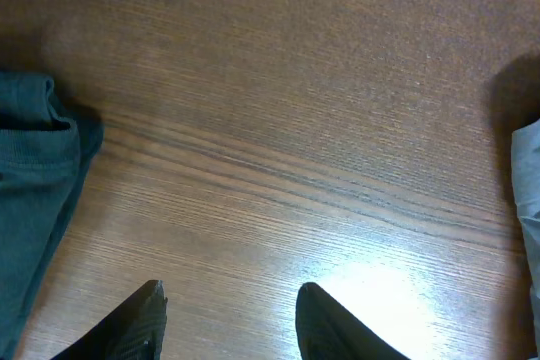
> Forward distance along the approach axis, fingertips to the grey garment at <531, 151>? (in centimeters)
Approximately 12.2 centimeters.
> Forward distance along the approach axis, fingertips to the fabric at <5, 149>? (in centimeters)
Approximately 12.5 centimeters.
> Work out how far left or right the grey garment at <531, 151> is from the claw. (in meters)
For the grey garment at <531, 151>: 0.190 meters right.
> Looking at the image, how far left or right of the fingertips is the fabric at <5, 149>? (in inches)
About 5.8 inches left.
